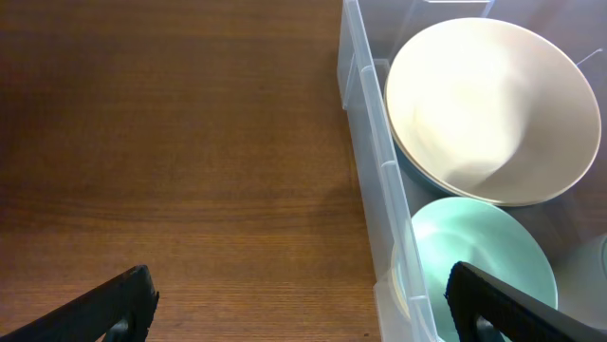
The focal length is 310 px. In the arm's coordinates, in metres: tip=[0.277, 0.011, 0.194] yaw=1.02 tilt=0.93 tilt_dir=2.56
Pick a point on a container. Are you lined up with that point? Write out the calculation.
Container: pixel (563, 221)
Going straight down, the gripper lands at: (292, 313)
Gap right in the image: about 0.293 m
Gap up in the image: about 0.093 m
Image right, in the arm's axes = (cos(yaw), sin(yaw)) = (cos(1.02), sin(1.02)) = (0.523, 0.852)
Image up, in the arm's axes = (-sin(yaw), cos(yaw)) = (-0.852, 0.523)
Move = gap right * image right + gap up * image up = 0.293 * (0.523, 0.852) + 0.093 * (-0.852, 0.523) = (0.074, 0.298) m
New position = tip + move = (0.277, 0.011) + (0.074, 0.298) = (0.351, 0.309) m
Distance to move = sqrt(0.074^2 + 0.298^2) = 0.307 m
Lined up (within 0.02 m)? 0.307 >= 0.02, so no
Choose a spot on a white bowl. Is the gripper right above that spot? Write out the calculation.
White bowl: pixel (491, 105)
Going straight down, the gripper lands at: (292, 313)
Gap right in the image: about 0.221 m
Gap up in the image: about 0.214 m
Image right, in the arm's axes = (cos(yaw), sin(yaw)) = (cos(1.02), sin(1.02)) = (0.523, 0.852)
Image up, in the arm's axes = (-sin(yaw), cos(yaw)) = (-0.852, 0.523)
Move = gap right * image right + gap up * image up = 0.221 * (0.523, 0.852) + 0.214 * (-0.852, 0.523) = (-0.067, 0.300) m
New position = tip + move = (0.277, 0.011) + (-0.067, 0.300) = (0.210, 0.311) m
Distance to move = sqrt((-0.067)^2 + 0.300^2) = 0.307 m
Lined up (within 0.02 m)? 0.307 >= 0.02, so no
